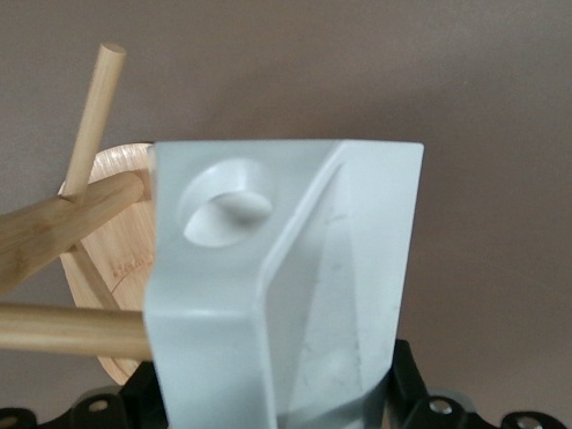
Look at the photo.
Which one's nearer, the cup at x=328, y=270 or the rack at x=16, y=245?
the cup

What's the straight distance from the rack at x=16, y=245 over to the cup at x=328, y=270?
10.8 cm

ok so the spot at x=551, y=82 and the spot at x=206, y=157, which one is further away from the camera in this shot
the spot at x=551, y=82

